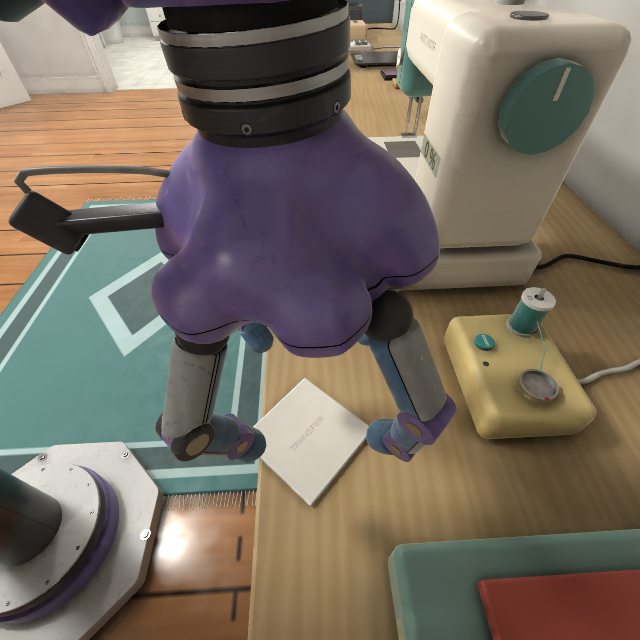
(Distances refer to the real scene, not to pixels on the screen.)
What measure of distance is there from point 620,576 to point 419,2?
2.079ft

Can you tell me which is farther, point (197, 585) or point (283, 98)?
point (197, 585)

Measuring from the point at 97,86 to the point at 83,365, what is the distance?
3.622 m

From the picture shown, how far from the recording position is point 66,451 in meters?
1.071

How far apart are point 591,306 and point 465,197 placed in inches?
9.43

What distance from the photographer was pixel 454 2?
1.299 ft

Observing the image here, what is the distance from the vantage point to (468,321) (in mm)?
389

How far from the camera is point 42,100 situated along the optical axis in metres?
3.465

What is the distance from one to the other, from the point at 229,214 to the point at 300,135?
34mm

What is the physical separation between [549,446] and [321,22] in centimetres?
38.4

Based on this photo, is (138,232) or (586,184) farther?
(138,232)

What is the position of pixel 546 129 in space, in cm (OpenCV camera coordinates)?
(20.3, -17.1, 32.0)

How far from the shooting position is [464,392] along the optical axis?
36.8 centimetres

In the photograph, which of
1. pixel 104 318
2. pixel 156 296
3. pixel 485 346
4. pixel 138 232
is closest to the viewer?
pixel 156 296

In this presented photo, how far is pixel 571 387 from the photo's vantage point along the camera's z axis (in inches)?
13.07

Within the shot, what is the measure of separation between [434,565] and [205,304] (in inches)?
9.30

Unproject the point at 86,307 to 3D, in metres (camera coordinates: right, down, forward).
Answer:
(-1.006, -0.054, 1.538)

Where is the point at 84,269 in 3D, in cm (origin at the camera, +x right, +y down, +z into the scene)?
(-112.9, -24.2, 171.1)

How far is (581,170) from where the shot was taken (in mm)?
649

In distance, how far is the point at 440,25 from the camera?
400 millimetres

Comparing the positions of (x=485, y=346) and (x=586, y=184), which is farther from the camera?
(x=586, y=184)

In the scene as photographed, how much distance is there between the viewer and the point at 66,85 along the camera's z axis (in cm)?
355.3

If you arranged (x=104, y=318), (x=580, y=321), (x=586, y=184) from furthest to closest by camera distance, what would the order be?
(x=104, y=318), (x=586, y=184), (x=580, y=321)
